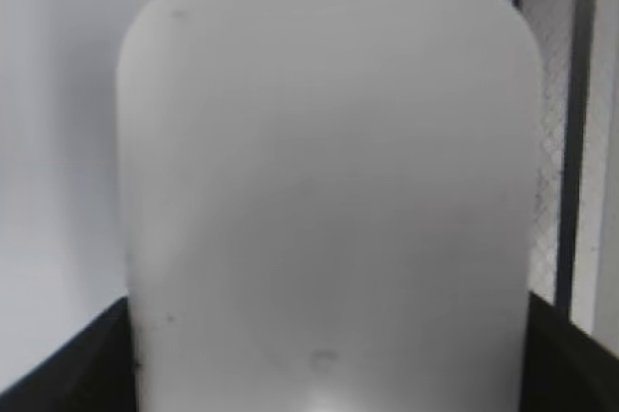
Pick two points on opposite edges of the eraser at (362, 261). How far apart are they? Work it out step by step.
True span ~ 5.7 cm
Endpoints: (128, 261), (527, 261)
Span in pixels = 527 - 128 = 399 px
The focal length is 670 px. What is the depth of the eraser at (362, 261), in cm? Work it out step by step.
Depth = focal length * true span / span in pixels = 670 * 5.7 / 399 = 9.6 cm
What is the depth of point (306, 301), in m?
0.098
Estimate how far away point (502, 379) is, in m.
0.101
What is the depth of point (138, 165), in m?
0.094
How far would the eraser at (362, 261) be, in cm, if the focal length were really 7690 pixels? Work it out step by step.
Depth = focal length * true span / span in pixels = 7690 * 5.7 / 399 = 109.9 cm
